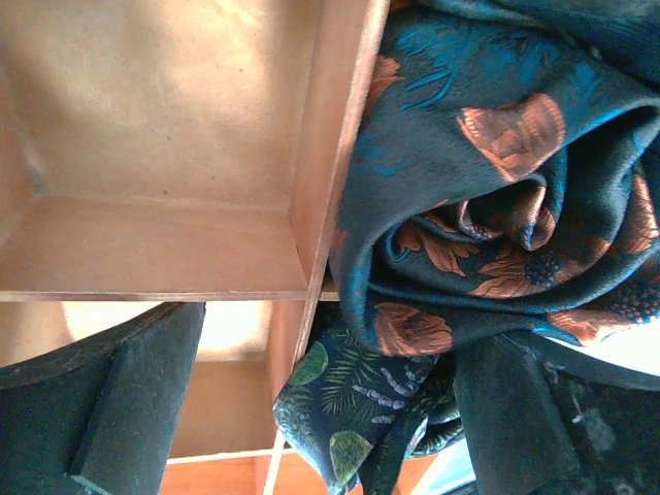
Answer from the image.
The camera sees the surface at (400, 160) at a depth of 8.3 centimeters.
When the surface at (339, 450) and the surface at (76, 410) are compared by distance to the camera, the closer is the surface at (76, 410).
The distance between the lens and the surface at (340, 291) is 9.3 centimeters.
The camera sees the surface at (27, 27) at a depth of 10.3 centimeters.
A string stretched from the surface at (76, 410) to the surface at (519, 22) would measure 11.9 centimeters.
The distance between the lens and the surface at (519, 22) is 8.5 centimeters.
